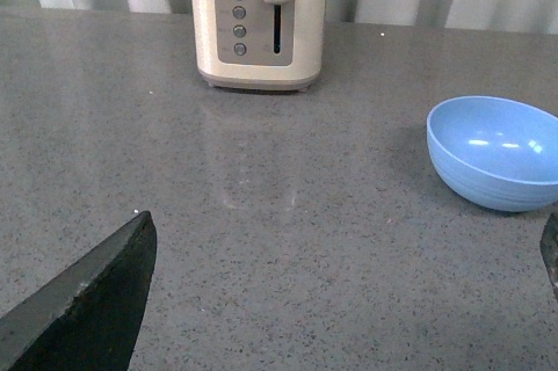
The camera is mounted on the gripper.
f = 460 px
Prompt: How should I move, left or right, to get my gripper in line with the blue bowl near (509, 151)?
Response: right

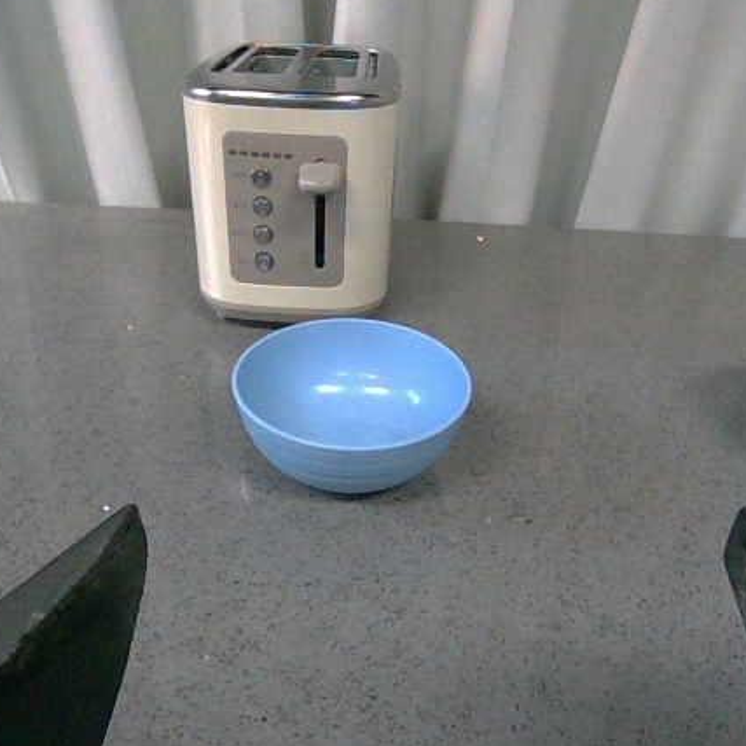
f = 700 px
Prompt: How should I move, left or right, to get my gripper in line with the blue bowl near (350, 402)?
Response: left

